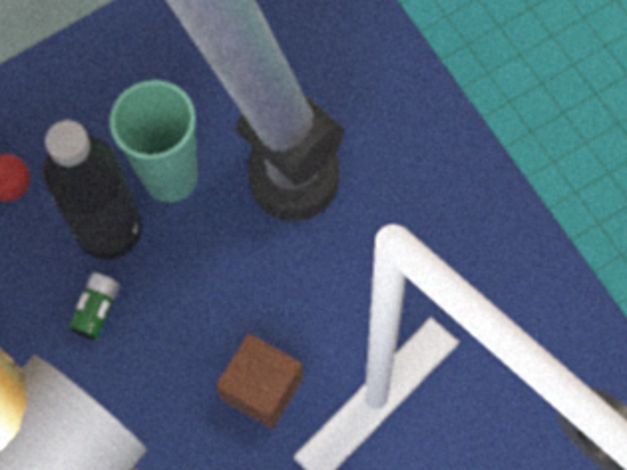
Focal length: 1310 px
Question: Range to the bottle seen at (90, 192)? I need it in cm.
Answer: The depth is 98.4 cm.

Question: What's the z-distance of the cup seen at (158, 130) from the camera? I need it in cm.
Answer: Depth: 109.9 cm.

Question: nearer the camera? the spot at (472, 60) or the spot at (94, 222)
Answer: The spot at (94, 222) is nearer the lens.

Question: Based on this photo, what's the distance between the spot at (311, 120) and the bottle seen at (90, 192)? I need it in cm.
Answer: Just about 17.5 cm.

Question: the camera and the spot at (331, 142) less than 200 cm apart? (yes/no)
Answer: yes

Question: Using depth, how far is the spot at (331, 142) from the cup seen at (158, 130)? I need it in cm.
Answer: About 16.2 cm, straight-line.

